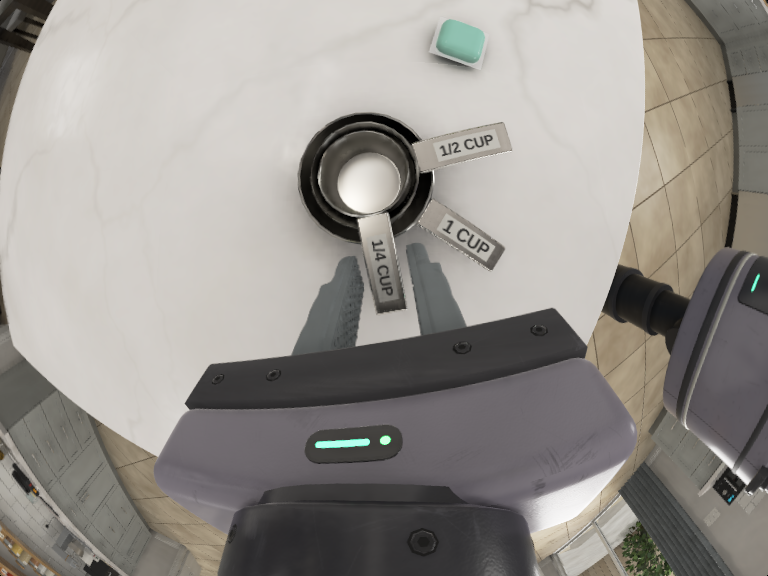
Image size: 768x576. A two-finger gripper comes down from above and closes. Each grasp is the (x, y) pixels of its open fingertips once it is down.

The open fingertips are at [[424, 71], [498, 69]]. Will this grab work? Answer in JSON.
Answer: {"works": false, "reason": "slips"}

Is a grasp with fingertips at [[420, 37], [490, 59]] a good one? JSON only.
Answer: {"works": true}

